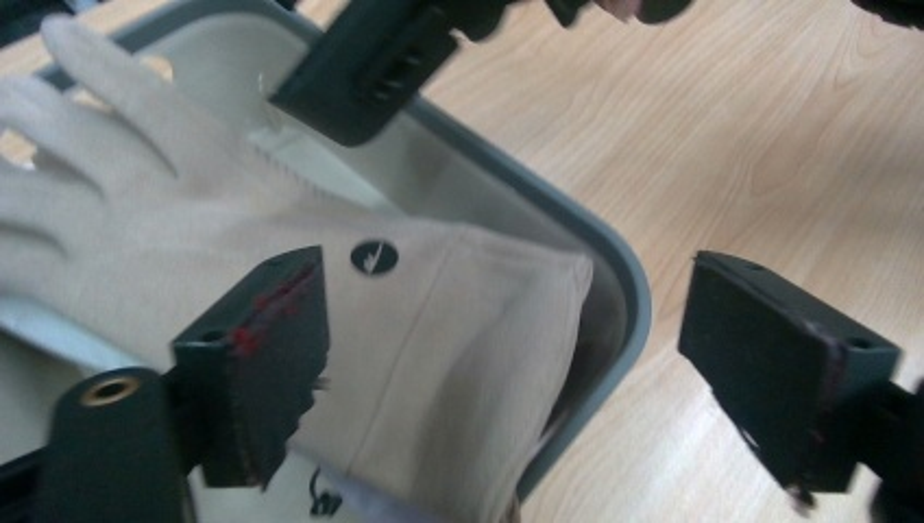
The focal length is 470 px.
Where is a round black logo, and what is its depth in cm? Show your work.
Position in the image: (373, 256)
Edges: (351, 258), (397, 258)
Span in the image = 397 - 351 = 46 px
Actual span ~ 1.5 cm
Depth = focal length * actual span / span in the image = 470 * 1.5 / 46 = 15.3 cm
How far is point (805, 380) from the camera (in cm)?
6.8
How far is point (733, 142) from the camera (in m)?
0.306
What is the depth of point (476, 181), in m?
0.199
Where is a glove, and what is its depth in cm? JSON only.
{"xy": [151, 208], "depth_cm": 16.2}
